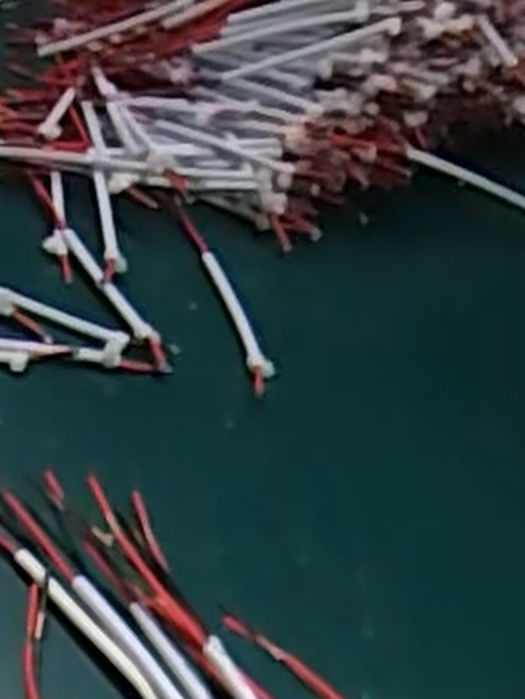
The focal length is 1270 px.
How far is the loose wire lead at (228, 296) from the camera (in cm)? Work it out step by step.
Opposite edges: (177, 196), (263, 395)
Actual size ≈ 8.1 cm
Apparent size = √((263 - 177)² + (395 - 196)²) = 217 px
Distance from the camera = focal length × actual size / apparent size = 1270 × 8.1 / 217 = 47.4 cm
